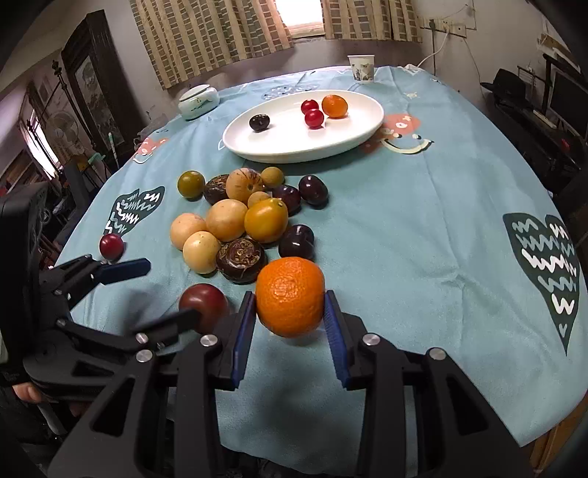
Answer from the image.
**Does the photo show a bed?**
no

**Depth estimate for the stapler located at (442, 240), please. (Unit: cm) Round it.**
not in frame

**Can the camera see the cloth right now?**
yes

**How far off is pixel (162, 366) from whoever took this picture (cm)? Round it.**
6 centimeters

